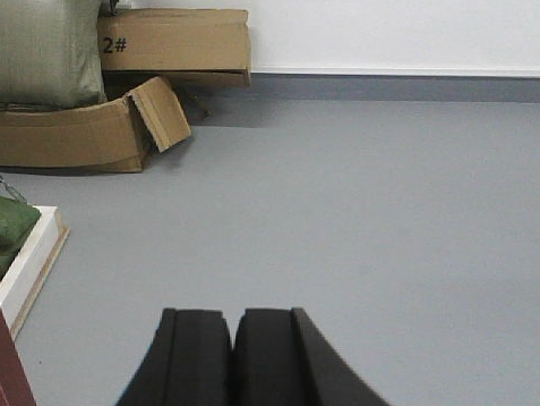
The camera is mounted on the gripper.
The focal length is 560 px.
From the camera, point (x=337, y=113) is more distant than point (x=279, y=339) by 205 centimetres.
Measured point to point, point (x=279, y=339) and point (x=28, y=285) are 137 centimetres apart.
The estimated depth of point (x=28, y=285) from the camera is 134 centimetres.
From where the picture was taken, point (x=195, y=40) is about 184 centimetres away.
Point (x=345, y=195) lies at roughly 174 centimetres from the camera.
Point (x=198, y=67) is at a depth of 184 centimetres.
